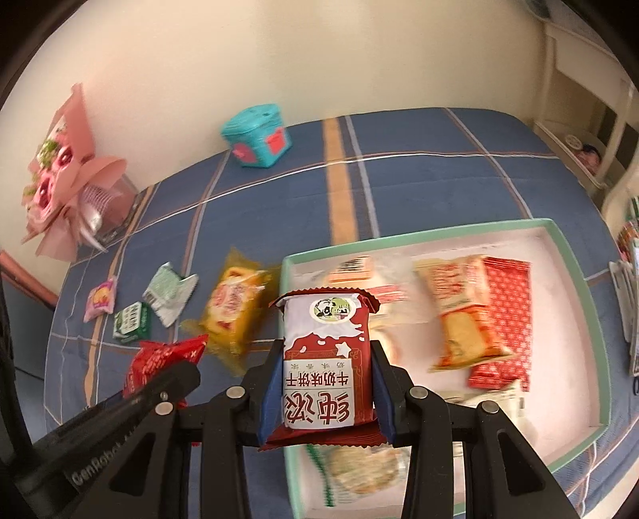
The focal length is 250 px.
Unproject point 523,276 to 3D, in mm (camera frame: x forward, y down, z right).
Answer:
(175, -4, 188)

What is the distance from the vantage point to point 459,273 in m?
0.164

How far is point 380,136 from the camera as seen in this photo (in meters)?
0.327

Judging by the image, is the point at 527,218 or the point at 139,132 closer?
the point at 527,218

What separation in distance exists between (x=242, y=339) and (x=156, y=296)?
0.141m

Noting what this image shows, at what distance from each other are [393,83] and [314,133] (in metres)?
0.182

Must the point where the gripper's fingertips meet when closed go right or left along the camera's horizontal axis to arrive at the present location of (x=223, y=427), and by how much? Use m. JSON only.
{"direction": "left", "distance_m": 0.031}

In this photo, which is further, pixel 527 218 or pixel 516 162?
pixel 516 162

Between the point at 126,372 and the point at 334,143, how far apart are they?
456mm

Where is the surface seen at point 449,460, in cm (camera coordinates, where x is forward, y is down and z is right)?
(4.5, 4.7, 3.3)

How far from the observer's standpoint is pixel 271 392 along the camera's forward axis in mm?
83

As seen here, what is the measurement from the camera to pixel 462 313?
5.94 inches

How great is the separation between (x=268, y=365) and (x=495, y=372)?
17.4 centimetres

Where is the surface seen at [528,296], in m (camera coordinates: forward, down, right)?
(0.166, 0.014, 0.187)

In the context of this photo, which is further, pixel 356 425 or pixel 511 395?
pixel 511 395

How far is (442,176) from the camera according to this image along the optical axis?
26.3 centimetres

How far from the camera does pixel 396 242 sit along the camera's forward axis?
212 mm

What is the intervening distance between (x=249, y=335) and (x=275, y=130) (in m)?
0.299

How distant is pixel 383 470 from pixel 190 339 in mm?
163

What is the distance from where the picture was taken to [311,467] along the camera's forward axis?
0.152 meters

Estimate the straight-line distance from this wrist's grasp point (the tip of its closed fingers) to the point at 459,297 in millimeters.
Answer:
102

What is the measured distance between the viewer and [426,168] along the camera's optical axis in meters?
0.274

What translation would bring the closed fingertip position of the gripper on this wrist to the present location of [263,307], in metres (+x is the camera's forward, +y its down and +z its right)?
(0.097, -0.012, -0.058)

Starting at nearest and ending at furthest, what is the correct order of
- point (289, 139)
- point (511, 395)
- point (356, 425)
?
point (356, 425) < point (511, 395) < point (289, 139)

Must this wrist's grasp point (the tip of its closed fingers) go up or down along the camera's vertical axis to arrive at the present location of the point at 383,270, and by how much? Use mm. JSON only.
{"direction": "up", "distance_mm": 47}

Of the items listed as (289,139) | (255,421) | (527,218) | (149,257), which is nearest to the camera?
(255,421)

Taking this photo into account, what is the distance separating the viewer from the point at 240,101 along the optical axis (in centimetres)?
34.5
